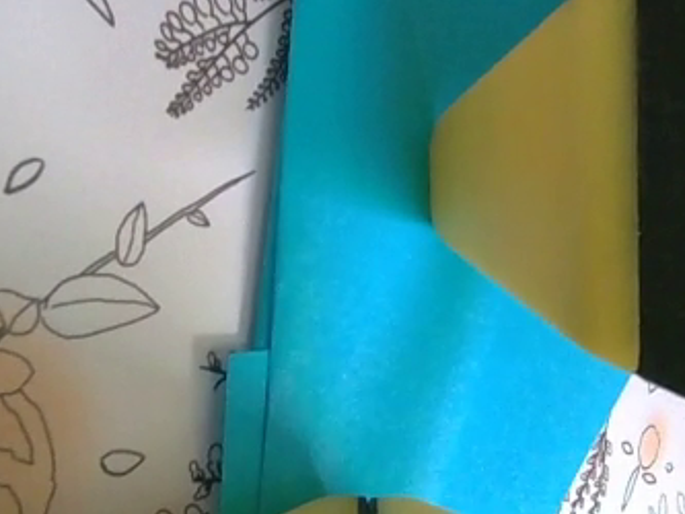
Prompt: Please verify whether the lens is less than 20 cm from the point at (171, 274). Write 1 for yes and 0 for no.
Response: 1

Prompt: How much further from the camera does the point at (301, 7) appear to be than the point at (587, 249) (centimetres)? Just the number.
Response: 2

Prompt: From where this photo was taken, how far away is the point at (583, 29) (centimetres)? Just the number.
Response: 7

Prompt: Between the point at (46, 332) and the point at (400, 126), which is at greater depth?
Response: point at (400, 126)

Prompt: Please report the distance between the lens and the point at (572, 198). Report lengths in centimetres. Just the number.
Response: 7

